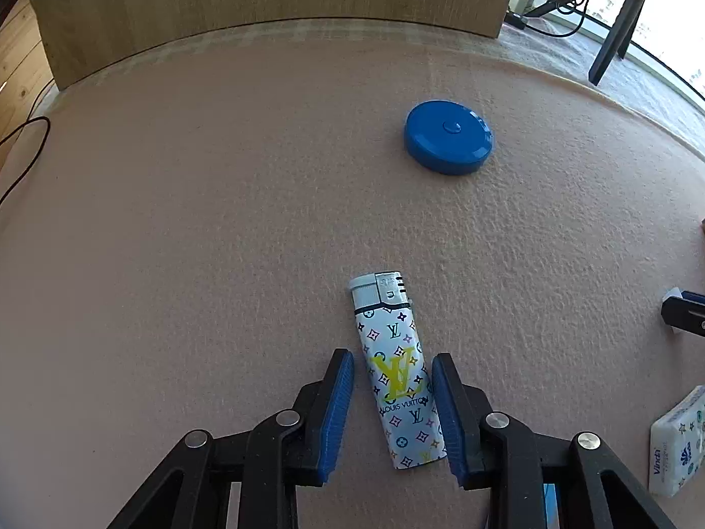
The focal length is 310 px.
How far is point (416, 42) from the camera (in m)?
0.20
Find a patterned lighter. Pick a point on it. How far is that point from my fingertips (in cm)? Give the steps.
Where the fingertips would meet: pixel (392, 358), depth ≈ 13.1 cm
Patterned lighter: pixel (396, 378), depth ≈ 11.7 cm
Forward = object depth - fingertip depth = 11.7 - 13.1 = -1.4 cm
Right of the fingertips ≈ 0.2 cm
Down from the fingertips ≈ 0.4 cm
Distance = sqrt(forward^2 + right^2 + down^2) = sqrt((-1.4)^2 + 0.2^2 + 0.4^2) = 1.5 cm
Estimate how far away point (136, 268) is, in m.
0.12
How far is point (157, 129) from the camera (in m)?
0.15
